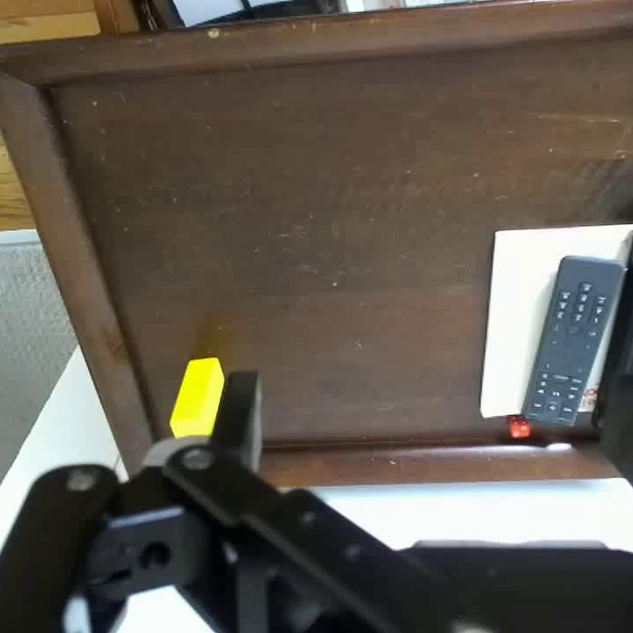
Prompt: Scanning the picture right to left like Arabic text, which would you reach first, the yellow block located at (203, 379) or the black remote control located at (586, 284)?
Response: the black remote control

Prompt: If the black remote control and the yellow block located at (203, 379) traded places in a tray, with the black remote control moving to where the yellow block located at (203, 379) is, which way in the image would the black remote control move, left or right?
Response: left

